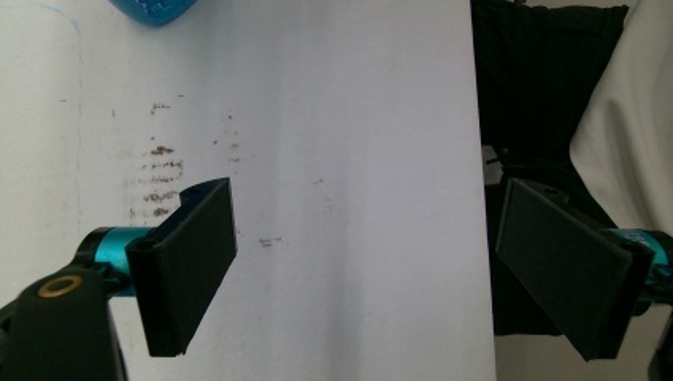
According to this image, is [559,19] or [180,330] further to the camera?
[559,19]

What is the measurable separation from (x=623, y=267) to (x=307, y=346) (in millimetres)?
220

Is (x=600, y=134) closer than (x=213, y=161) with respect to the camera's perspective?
No

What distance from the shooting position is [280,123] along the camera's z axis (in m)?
0.257

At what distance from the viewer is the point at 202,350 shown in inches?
9.63

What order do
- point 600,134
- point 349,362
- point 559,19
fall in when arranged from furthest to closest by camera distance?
point 559,19
point 600,134
point 349,362

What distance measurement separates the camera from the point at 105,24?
263 mm

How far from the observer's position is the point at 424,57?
260mm

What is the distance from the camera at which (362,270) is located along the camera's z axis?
0.249m

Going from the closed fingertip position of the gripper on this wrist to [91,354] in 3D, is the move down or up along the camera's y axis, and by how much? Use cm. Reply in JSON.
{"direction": "down", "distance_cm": 1.6}

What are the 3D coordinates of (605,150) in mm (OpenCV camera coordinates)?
(271, -41, 344)

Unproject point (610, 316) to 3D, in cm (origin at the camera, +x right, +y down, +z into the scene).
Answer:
(5.3, 2.4, 6.6)

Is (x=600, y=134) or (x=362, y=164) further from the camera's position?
(x=600, y=134)

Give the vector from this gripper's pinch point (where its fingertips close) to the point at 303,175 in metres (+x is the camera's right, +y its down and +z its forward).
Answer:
(-0.034, -0.019, 0.140)

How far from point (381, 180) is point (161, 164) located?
16.4 centimetres

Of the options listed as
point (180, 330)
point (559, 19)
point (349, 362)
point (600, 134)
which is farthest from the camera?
point (559, 19)

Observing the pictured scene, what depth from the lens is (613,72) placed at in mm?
335

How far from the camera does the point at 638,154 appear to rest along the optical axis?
328mm

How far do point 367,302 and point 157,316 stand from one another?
19.4cm

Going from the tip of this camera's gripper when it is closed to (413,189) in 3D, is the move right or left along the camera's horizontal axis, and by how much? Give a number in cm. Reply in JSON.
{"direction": "right", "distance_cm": 4.7}

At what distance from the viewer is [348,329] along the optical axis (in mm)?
246

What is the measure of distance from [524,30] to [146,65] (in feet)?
1.239

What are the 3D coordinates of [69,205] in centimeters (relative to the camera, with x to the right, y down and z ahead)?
(-19.7, 1.1, 25.2)

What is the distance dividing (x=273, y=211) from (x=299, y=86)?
3.76 inches

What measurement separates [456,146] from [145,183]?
0.759 ft

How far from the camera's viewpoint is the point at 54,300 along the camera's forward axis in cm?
6.0

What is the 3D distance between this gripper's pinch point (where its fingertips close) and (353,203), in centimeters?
13.9
